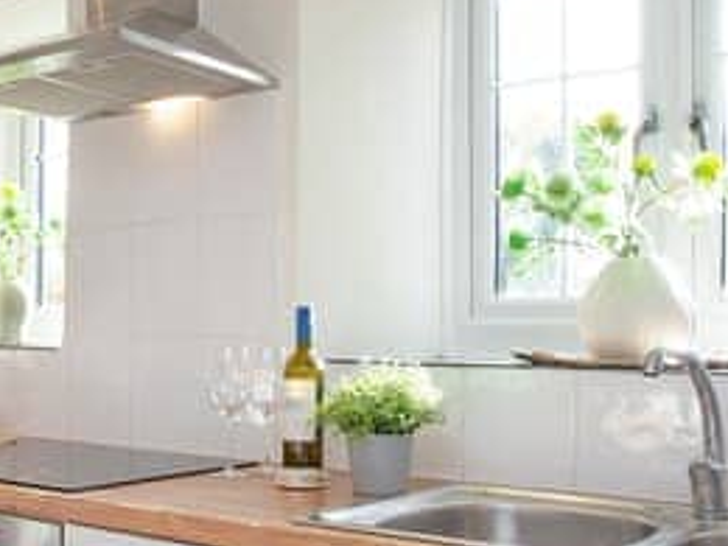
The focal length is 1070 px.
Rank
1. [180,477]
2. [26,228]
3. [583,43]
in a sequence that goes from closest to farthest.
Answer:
[180,477], [583,43], [26,228]

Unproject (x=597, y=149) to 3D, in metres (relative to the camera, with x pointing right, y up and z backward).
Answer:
(0.44, 0.24, -2.23)

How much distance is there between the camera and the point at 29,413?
261 cm

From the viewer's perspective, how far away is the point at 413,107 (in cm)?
243

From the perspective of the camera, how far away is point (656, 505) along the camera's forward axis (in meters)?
1.82

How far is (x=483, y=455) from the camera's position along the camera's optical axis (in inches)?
79.2

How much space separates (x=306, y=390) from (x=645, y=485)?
1.92ft

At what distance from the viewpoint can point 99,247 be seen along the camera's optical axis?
2.47 m

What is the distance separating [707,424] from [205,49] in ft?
3.58

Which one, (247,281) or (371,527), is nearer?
(371,527)

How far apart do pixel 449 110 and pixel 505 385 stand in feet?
2.46

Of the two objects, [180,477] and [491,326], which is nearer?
[180,477]

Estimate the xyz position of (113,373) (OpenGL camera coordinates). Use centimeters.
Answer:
(-58, -23, -243)

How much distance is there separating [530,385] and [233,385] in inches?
23.1

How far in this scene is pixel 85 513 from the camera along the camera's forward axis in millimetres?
1650

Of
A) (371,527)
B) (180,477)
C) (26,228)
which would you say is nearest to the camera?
(371,527)

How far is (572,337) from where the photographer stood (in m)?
2.30

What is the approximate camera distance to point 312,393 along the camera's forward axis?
6.43ft

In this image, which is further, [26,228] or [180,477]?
[26,228]

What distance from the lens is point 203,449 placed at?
89.8 inches

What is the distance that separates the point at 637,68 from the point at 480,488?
3.04ft

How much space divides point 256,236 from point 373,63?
18.6 inches

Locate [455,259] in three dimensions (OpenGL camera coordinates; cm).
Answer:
(19, 3, -246)
